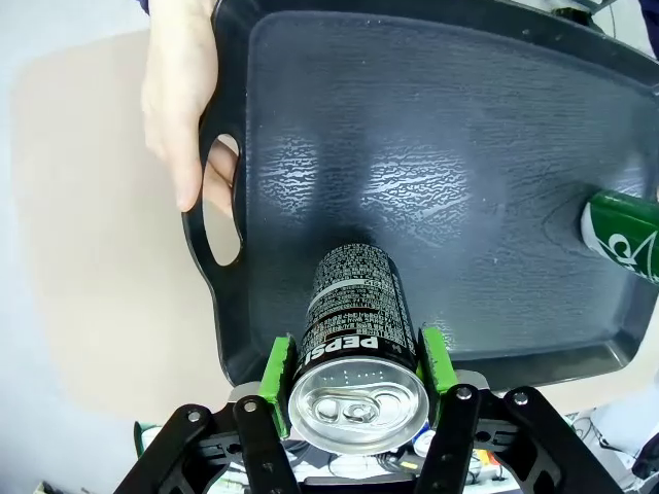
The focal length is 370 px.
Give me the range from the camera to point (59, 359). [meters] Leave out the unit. 0.508
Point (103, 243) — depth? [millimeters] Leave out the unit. 443
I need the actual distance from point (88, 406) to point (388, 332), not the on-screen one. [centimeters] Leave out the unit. 66.7
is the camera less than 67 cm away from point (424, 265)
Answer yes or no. Yes.
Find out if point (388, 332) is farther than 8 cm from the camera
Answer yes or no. Yes.
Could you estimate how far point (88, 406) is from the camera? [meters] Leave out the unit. 0.540
